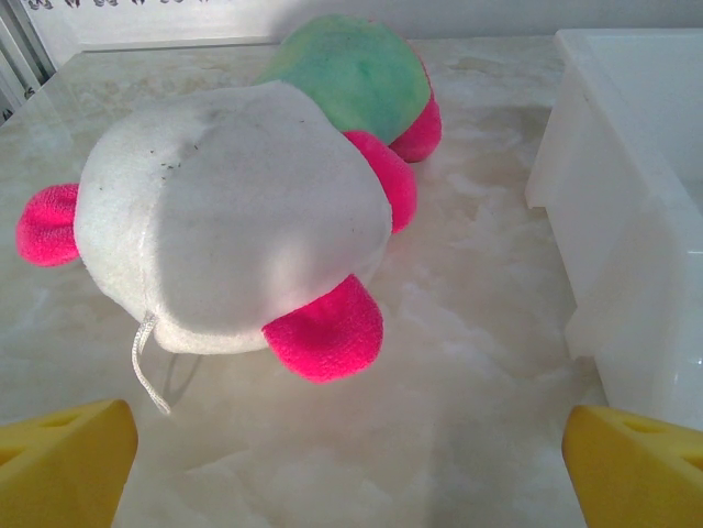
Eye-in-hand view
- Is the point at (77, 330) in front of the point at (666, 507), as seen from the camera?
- no
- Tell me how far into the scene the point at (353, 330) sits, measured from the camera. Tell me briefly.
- The camera is 5.4 in from the point at (353, 330).
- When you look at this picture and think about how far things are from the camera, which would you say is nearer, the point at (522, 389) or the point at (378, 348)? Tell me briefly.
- I'd say the point at (378, 348).
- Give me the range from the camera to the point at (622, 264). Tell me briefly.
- About 5.7 in.
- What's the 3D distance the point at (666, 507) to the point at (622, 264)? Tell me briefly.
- About 3.8 in.
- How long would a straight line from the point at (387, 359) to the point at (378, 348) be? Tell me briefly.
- About 1.7 in.
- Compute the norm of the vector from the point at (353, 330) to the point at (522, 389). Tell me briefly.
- They're about 3.0 in apart.
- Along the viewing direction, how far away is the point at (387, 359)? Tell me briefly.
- The camera is 7.0 in from the point at (387, 359).
